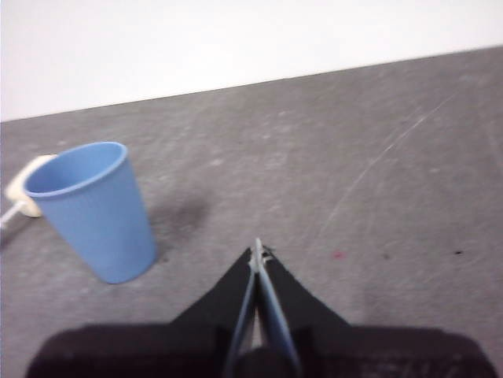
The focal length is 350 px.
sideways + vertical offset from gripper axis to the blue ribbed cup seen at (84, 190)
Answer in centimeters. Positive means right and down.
[-12.5, 2.3]
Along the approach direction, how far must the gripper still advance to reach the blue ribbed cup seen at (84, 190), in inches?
4.9
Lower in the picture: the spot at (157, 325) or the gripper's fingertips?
the spot at (157, 325)
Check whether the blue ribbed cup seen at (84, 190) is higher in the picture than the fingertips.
yes
